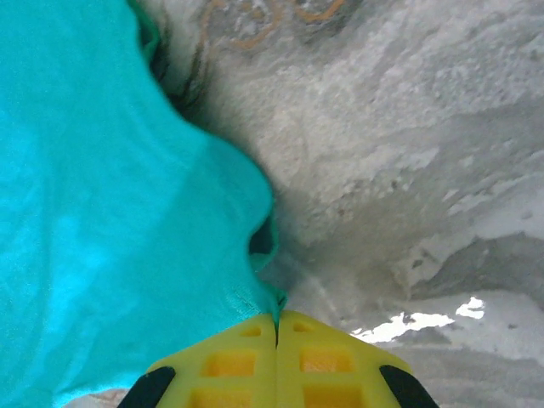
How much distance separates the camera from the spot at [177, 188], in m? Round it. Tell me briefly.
I'd say 0.12 m.
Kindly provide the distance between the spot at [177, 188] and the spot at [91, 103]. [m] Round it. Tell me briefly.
Estimated: 0.05 m.
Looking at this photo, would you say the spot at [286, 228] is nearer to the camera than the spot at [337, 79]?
nope
